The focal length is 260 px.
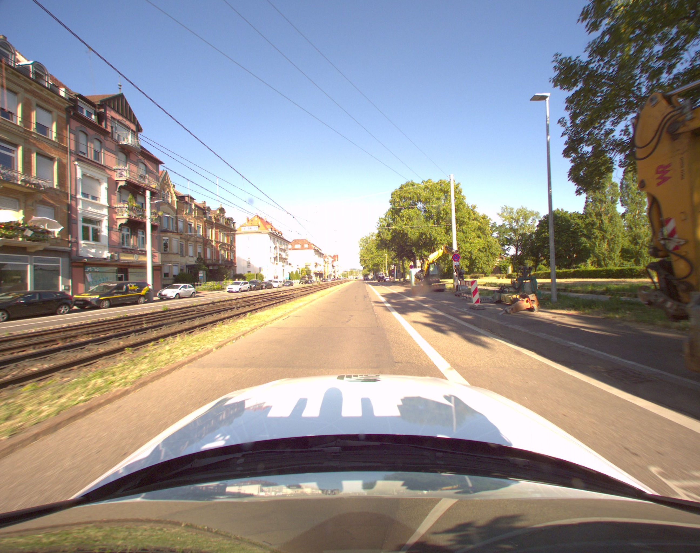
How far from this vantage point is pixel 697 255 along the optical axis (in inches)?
173

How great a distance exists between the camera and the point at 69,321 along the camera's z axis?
1196 cm

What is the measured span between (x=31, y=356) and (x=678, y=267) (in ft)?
40.1

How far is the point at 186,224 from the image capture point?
4307cm

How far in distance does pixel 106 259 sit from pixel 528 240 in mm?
90050

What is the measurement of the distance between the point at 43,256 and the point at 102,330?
18.4m

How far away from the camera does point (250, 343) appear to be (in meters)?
6.19

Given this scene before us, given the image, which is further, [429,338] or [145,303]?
[145,303]

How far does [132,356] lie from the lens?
209 inches

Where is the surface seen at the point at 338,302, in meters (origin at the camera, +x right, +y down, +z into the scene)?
(-1.04, 1.69, 16.43)

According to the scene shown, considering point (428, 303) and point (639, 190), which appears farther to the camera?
point (428, 303)

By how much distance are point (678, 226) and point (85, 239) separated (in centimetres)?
3552

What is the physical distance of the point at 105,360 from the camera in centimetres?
512

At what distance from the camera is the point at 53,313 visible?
14.9m

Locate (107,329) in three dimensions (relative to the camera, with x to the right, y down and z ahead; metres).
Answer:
(-7.97, 1.73, 8.44)

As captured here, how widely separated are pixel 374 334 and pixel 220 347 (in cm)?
367

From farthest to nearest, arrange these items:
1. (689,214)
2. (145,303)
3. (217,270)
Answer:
(217,270) > (145,303) > (689,214)

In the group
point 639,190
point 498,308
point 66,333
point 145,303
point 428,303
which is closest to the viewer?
point 639,190

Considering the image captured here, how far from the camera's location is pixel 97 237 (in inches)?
908

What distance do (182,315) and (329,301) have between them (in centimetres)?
793

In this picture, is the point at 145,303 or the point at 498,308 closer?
the point at 498,308

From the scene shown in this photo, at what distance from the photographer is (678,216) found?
4489 millimetres

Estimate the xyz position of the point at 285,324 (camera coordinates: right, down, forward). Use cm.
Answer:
(-232, 164, 873)
